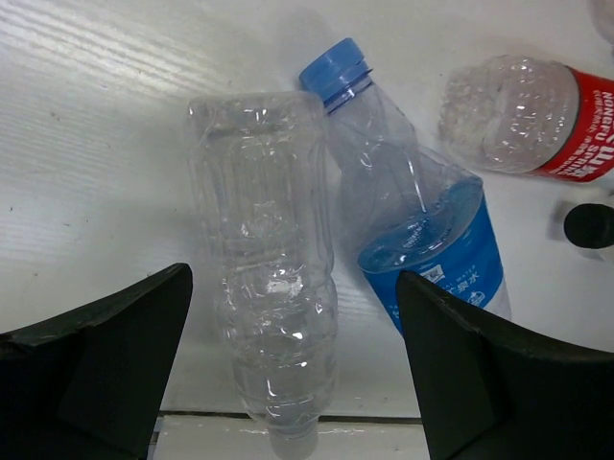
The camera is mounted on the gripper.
Q1. Along the viewing direction, how far away is pixel 325,441 in meters? Leave out the unit.
A1. 0.277

Q2. Along the viewing direction, how far away is pixel 21,155 in meters? Leave out the unit.
A2. 0.173

Q3. Along the viewing direction, how far away is pixel 111,238 in meters? Leave out the unit.
A3. 0.196

Q4. Along the viewing direction, how far away is pixel 543,192 in meters? Leave out the unit.
A4. 0.281

Q5. Along the viewing direction, how far away is pixel 559,269 in meters? Leave out the unit.
A5. 0.312

